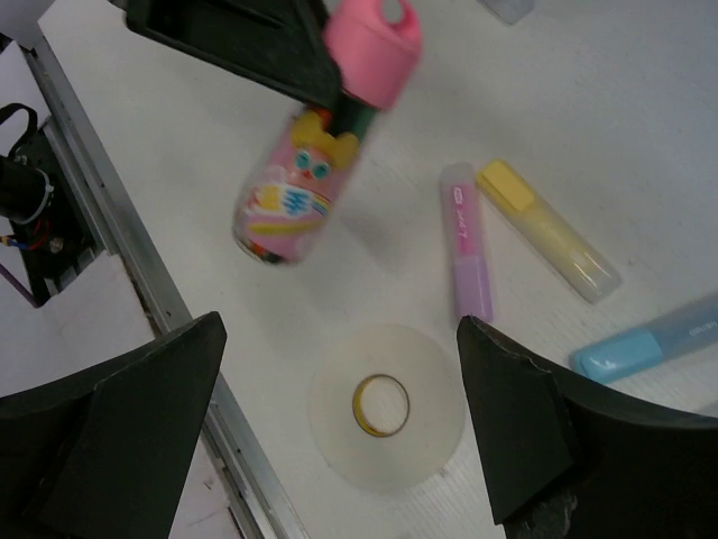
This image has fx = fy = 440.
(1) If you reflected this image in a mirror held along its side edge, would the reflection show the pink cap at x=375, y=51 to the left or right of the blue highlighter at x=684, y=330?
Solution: right
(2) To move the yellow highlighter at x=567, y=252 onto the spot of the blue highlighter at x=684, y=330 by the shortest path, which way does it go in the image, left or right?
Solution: right
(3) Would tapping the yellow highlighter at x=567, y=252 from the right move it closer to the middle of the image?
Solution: yes
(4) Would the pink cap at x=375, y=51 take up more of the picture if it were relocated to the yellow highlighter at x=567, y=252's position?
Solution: no
